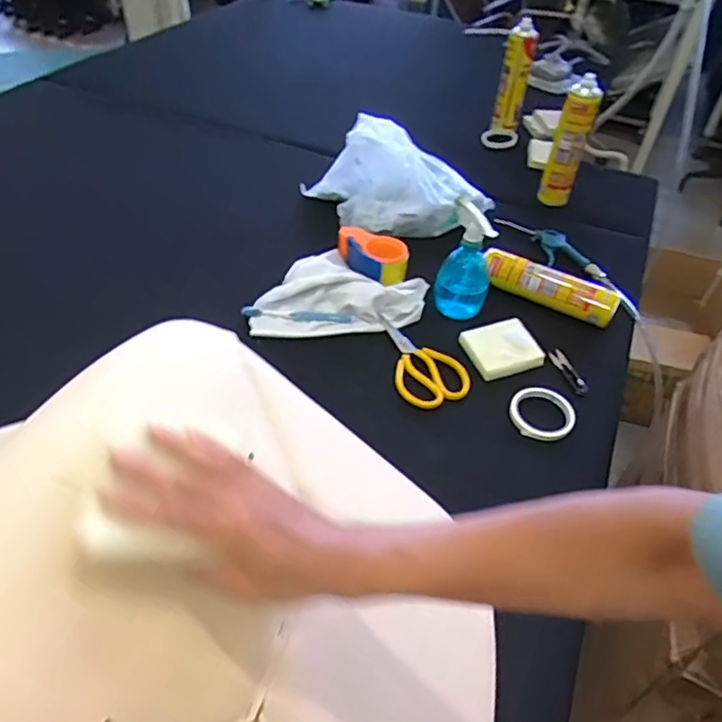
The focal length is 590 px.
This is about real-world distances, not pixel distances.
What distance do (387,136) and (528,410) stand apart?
570mm

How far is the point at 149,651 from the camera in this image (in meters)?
0.392

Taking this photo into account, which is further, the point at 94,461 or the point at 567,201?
the point at 567,201

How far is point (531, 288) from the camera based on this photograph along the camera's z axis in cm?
103.1

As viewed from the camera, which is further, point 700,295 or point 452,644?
point 700,295

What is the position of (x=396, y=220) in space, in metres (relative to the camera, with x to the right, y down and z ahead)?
(0.071, -0.281, 1.182)

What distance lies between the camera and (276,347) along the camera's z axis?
933mm

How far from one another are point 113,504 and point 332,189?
0.946m

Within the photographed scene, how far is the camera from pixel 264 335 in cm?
95.7

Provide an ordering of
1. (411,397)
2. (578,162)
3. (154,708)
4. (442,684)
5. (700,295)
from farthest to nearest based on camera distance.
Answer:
(700,295) → (578,162) → (411,397) → (442,684) → (154,708)

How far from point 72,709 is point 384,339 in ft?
2.265

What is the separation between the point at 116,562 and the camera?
38.3 centimetres

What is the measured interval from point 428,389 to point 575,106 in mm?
684

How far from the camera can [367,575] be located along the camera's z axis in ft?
1.399

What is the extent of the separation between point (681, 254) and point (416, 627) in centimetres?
174.0

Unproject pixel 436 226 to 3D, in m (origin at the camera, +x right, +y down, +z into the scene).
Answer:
(0.146, -0.261, 1.142)

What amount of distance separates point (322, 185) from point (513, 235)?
0.409 metres

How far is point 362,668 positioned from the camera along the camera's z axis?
49.9cm

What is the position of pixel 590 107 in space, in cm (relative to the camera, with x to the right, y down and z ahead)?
(45.5, -50.1, 116.9)

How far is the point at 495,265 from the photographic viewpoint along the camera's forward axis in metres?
1.061

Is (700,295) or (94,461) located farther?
(700,295)

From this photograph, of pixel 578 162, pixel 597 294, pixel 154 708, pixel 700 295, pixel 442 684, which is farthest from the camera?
pixel 700 295

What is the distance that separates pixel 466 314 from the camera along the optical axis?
3.413 feet
